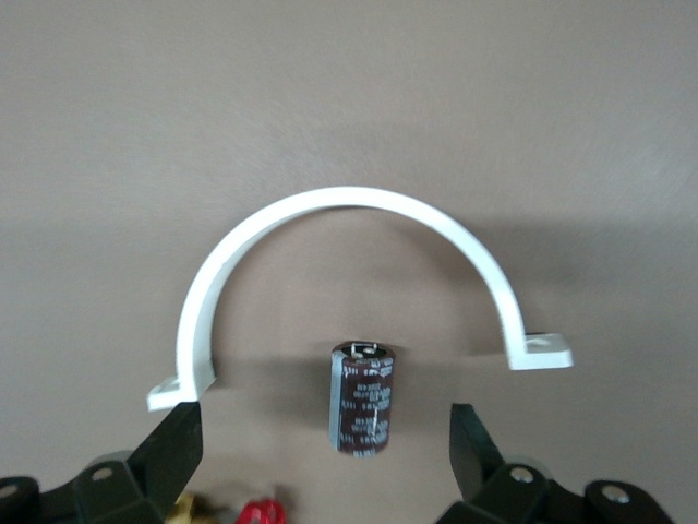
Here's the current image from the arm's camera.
Q1. If you swept your eyes down from the top edge of the picture, which of the white curved plastic clamp or the dark maroon cylindrical electrolytic capacitor would you come to first?
A1. the white curved plastic clamp

Q2. With y growing downward, would a filter keeping objects whose y is smaller than the y of the dark maroon cylindrical electrolytic capacitor keep the white curved plastic clamp?
A2. yes

